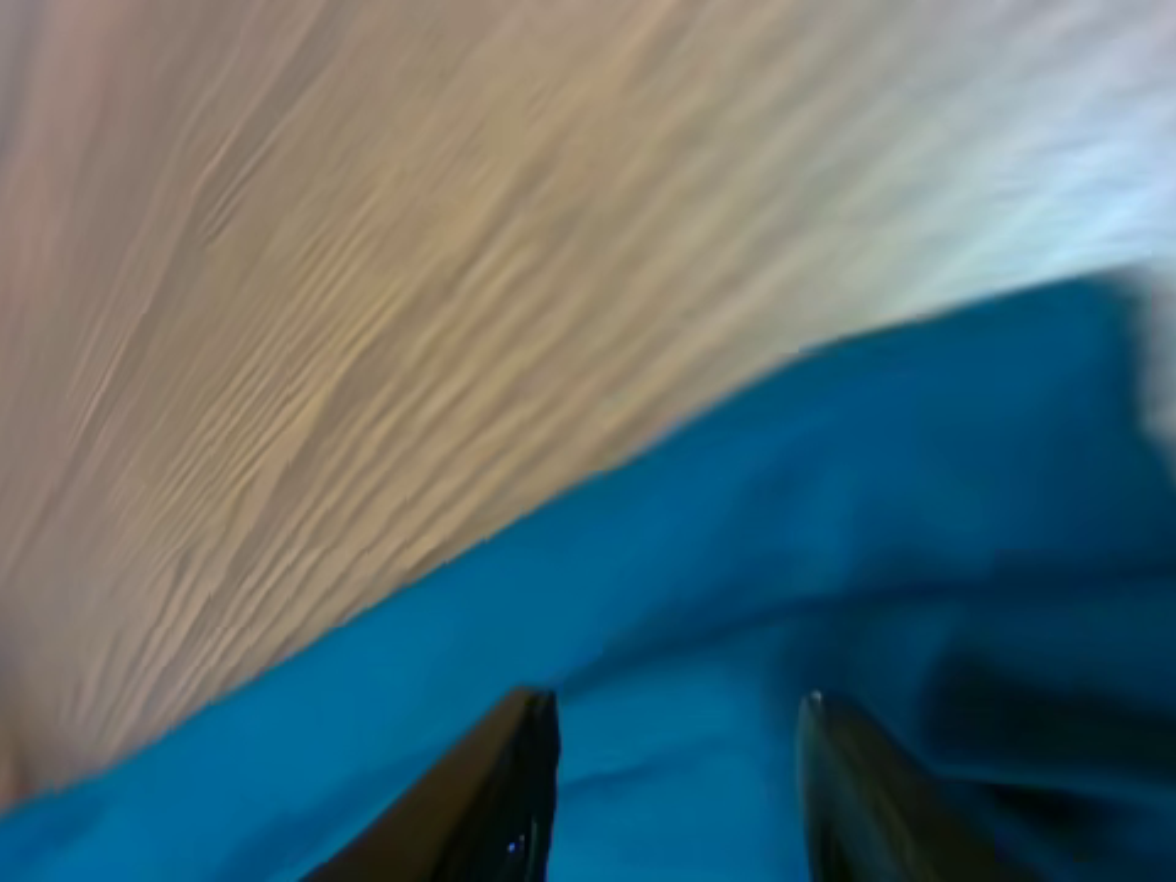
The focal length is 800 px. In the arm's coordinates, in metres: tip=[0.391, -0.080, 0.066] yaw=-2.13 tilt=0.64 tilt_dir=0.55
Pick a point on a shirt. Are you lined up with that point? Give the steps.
Shirt: at (880, 513)
Where the gripper would land if lowered straight down: (885, 566)
Gap right in the image ≈ -0.001 m
Gap up in the image ≈ 0.010 m
Image right, in the arm's axes = (cos(yaw), sin(yaw)) = (cos(-2.13), sin(-2.13)) = (-0.531, -0.848)
Image up, in the arm's axes = (-sin(yaw), cos(yaw)) = (0.848, -0.531)
Move = gap right · image right + gap up · image up = -0.001 · (-0.531, -0.848) + 0.010 · (0.848, -0.531) = (0.009, -0.004) m
New position = tip + move = (0.391, -0.080) + (0.009, -0.004) = (0.400, -0.084) m
Distance to move = √(0.009² + (-0.004)²) = 0.010 m
Lined up (within 0.02 m)? 0.010 < 0.02, so yes
